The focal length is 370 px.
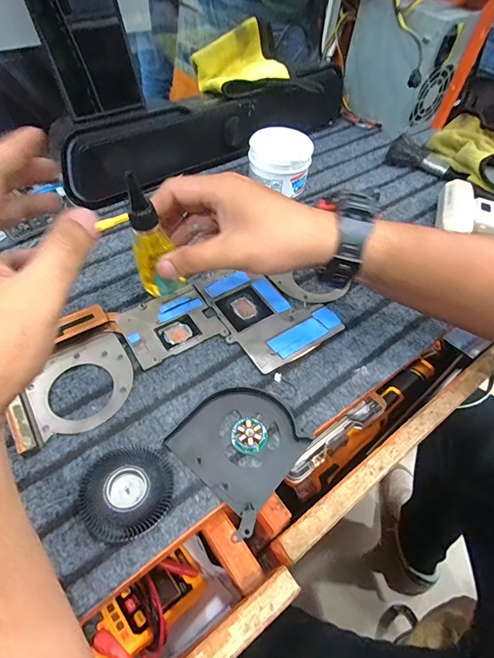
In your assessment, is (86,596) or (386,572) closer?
(86,596)

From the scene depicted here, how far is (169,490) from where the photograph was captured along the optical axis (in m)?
0.255

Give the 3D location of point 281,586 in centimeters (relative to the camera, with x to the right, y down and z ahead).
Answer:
(2.2, 16.1, 23.0)

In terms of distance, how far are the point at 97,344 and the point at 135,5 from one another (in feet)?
1.239

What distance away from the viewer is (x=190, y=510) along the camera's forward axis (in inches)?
9.82

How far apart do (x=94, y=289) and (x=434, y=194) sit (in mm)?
443

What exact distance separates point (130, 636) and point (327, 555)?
75.6 cm

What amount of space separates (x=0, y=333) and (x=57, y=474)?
0.143 m

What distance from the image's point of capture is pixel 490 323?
0.282 m

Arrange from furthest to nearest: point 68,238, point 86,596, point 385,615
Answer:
point 385,615 > point 86,596 > point 68,238

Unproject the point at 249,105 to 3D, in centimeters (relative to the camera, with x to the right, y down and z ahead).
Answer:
(0.3, -28.4, 46.6)

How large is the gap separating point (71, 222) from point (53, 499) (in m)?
0.183

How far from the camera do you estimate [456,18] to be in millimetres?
469

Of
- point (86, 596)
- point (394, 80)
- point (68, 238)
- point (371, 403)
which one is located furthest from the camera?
point (394, 80)

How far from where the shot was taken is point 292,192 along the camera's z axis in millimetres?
457

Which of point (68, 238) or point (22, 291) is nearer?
point (22, 291)

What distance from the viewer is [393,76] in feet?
1.767

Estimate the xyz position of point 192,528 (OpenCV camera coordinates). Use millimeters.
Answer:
(-37, 134, 246)

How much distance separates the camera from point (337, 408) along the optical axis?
302mm

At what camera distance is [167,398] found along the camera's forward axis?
0.974ft

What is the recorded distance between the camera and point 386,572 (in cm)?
88.9

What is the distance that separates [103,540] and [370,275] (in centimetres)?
25.9
